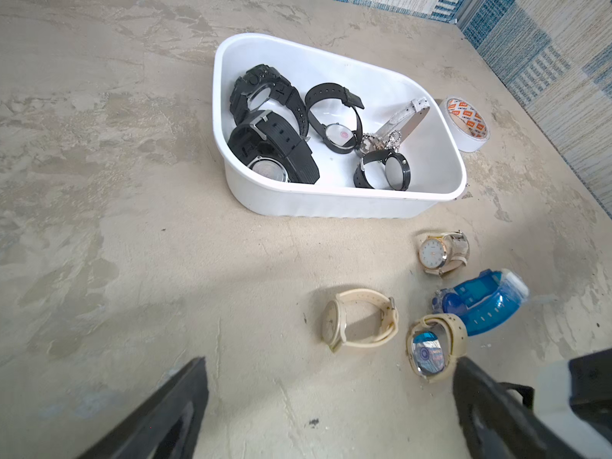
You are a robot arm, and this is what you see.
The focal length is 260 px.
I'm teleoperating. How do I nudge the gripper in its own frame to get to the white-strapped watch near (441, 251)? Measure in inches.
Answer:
Go 4.3 inches right, 2.0 inches down and 6.1 inches forward.
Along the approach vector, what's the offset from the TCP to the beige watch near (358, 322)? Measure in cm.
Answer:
Close to 9.9 centimetres.
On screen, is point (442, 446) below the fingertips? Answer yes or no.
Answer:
Yes.
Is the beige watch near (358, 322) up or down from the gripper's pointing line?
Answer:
In the gripper's frame, pointing straight at the beige watch near (358, 322) requires the gripper to move down.
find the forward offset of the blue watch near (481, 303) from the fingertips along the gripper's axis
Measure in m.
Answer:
That'd be 0.096 metres.
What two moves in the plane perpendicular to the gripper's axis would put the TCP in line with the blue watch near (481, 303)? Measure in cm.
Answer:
In the gripper's frame, pointing the fingers straight at the blue watch near (481, 303) calls for a shift of 12.2 centimetres right and 6.1 centimetres down.
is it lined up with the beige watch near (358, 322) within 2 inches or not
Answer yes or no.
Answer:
no
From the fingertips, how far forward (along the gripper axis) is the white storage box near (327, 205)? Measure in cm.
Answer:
13.2 centimetres from the fingertips.
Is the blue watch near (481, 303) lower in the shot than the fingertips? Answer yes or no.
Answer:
No.
